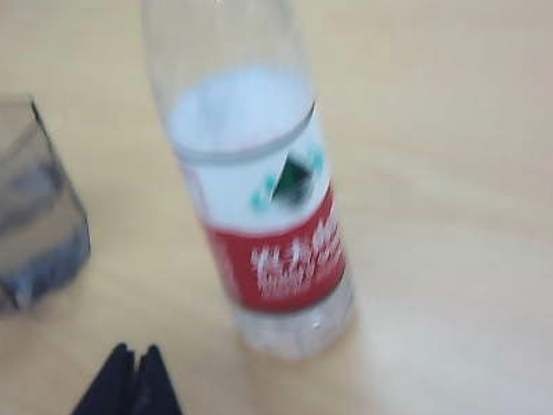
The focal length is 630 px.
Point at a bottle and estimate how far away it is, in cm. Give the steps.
Position in the image: (223, 43)
Opposite edges: (163, 117), (309, 80)
Size in the image = sqrt((309 - 163)**2 + (117 - 80)**2) = 151 px
True size ~ 5.7 cm
Depth = focal length * true size / size in the image = 630 * 5.7 / 151 = 23.8 cm
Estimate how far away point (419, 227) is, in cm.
35.1
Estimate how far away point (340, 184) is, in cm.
39.5
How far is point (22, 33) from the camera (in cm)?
76.3
